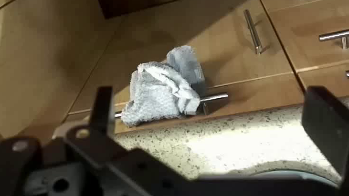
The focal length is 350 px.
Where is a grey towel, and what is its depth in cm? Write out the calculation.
Location: (162, 92)
Edge pixels: (129, 91), (204, 77)
Apparent span = sqrt((204 - 129)**2 + (91 - 77)**2) = 76 px
Physical span ~ 12.3 cm
Depth = focal length * physical span / apparent span = 350 * 12.3 / 76 = 56.6 cm
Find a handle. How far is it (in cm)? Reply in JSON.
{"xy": [218, 97], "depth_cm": 51.3}
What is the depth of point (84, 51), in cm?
100.7
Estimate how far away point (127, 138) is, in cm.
48.6
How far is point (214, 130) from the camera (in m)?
0.450
